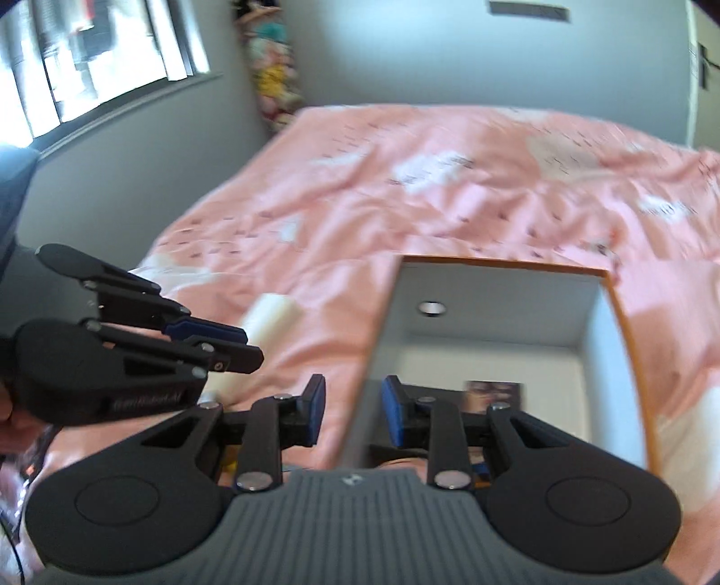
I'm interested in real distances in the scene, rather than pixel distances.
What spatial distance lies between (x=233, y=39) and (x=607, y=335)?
2.261 metres

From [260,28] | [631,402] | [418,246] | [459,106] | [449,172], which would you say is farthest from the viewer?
[260,28]

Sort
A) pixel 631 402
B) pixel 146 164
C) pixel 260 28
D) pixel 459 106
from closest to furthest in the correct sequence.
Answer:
pixel 631 402 → pixel 459 106 → pixel 146 164 → pixel 260 28

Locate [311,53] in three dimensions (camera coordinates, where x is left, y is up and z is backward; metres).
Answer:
(0.269, 1.505, -1.621)

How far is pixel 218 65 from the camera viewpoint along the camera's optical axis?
1.466 meters

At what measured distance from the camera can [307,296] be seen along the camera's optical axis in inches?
16.49

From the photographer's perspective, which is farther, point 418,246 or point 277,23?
point 277,23

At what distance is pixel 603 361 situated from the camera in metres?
0.256

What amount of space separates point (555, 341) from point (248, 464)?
37.1 centimetres

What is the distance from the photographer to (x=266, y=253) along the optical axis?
0.528 m

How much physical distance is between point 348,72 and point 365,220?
1.662 meters

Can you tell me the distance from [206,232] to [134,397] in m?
0.585

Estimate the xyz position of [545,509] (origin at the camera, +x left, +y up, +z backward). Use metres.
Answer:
(-0.033, -0.035, -0.043)

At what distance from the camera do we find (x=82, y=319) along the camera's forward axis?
11.8cm

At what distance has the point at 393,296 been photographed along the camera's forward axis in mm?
297

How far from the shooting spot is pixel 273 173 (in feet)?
2.595

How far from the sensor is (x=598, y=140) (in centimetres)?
65.0

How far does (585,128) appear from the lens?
2.297 feet

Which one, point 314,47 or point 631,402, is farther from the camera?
point 314,47

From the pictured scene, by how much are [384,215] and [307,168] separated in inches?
12.78

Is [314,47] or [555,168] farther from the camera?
[314,47]

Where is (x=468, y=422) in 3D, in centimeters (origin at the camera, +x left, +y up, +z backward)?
(-3.2, -3.4, -8.7)

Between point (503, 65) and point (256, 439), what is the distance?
6.354 feet
